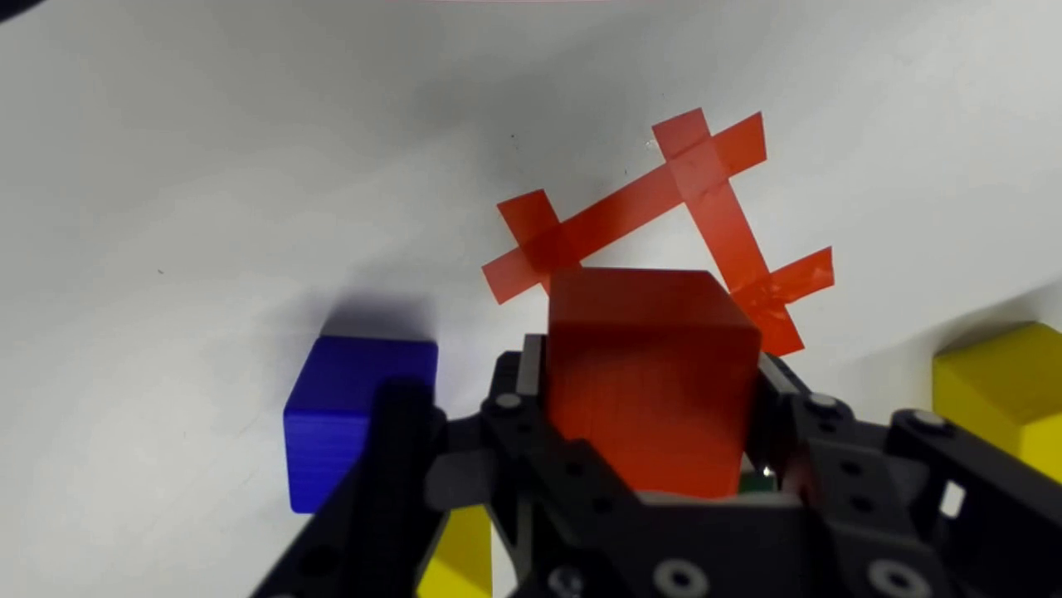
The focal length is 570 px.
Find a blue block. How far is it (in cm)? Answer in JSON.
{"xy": [348, 366], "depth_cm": 21.9}
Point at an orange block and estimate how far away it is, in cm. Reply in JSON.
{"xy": [654, 337], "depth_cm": 13.5}
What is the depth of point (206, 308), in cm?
22.7
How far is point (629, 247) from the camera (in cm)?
22.8
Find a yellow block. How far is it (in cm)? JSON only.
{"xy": [997, 379], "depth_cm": 24.2}
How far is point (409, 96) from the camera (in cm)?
19.6
